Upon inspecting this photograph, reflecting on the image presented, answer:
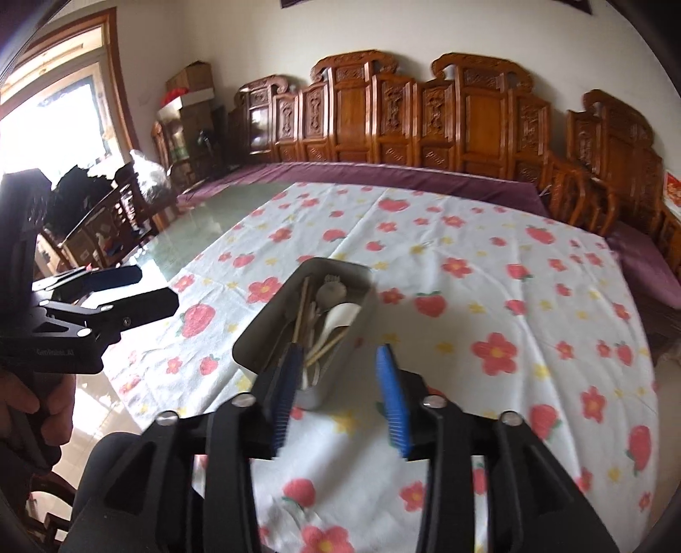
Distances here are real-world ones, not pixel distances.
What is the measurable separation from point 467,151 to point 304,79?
3.496 feet

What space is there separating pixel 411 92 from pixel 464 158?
0.436 meters

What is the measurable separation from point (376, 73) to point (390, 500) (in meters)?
1.586

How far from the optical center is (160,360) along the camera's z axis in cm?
35.2

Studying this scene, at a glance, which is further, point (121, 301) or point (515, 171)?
point (515, 171)

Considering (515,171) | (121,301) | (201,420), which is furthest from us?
(515,171)

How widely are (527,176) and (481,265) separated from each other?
3.120ft

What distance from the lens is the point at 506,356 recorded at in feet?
0.943

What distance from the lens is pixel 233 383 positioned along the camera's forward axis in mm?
315

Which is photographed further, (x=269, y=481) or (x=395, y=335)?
(x=395, y=335)

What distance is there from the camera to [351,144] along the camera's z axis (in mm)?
1309

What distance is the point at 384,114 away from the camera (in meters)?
1.141

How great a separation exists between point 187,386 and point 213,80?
2.301 m

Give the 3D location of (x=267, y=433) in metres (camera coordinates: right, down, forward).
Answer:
(-0.021, 0.044, 0.068)

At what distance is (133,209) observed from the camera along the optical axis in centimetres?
124.1

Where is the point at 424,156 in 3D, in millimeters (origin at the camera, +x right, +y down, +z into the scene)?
(433, -658, 1159)

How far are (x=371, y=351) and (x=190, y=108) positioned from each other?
6.831ft

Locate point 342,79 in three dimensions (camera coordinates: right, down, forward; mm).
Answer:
(20, -1154, 1125)

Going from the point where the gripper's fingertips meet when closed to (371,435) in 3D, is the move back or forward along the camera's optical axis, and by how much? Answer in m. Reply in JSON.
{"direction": "forward", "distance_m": 0.119}

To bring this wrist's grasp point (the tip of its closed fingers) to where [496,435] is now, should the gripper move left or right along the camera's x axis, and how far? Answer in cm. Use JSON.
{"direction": "right", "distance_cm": 4.6}

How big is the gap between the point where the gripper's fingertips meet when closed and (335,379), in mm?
180

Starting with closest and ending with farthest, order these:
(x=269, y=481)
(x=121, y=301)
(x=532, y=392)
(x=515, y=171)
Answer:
(x=121, y=301) → (x=269, y=481) → (x=532, y=392) → (x=515, y=171)

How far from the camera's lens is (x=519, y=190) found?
89.0 centimetres

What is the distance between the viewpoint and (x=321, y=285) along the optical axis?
0.421 m

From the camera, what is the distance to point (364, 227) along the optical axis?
0.563 meters

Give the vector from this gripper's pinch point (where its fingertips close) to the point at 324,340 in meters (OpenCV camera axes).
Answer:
(-0.020, 0.033, 0.203)
